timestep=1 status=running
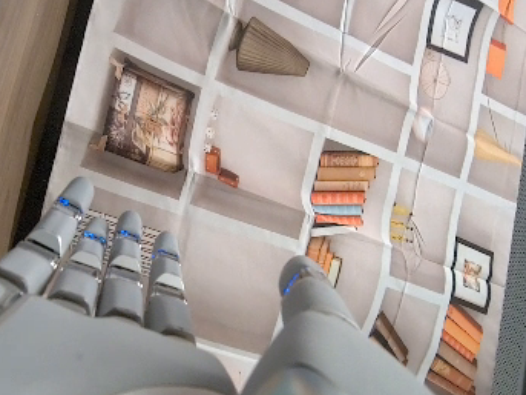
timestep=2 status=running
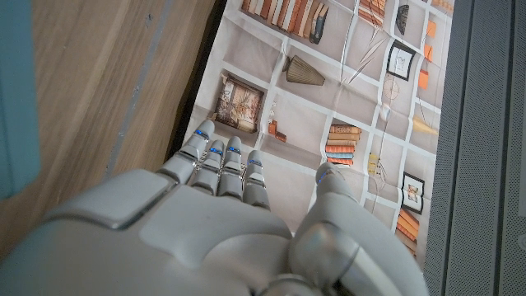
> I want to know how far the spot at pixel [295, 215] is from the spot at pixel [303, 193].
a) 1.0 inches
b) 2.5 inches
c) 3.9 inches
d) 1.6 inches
b) 2.5 inches
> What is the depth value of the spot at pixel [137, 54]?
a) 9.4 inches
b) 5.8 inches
a) 9.4 inches
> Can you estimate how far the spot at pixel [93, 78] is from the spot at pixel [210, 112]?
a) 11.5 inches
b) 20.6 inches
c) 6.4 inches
a) 11.5 inches
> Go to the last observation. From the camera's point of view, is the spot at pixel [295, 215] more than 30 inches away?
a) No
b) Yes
a) No
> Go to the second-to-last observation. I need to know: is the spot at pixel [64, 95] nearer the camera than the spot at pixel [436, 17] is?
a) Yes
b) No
a) Yes
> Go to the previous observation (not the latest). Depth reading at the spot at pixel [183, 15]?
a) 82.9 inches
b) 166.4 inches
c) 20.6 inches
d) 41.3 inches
c) 20.6 inches
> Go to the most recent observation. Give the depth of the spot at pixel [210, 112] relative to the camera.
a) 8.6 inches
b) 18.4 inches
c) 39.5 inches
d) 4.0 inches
b) 18.4 inches
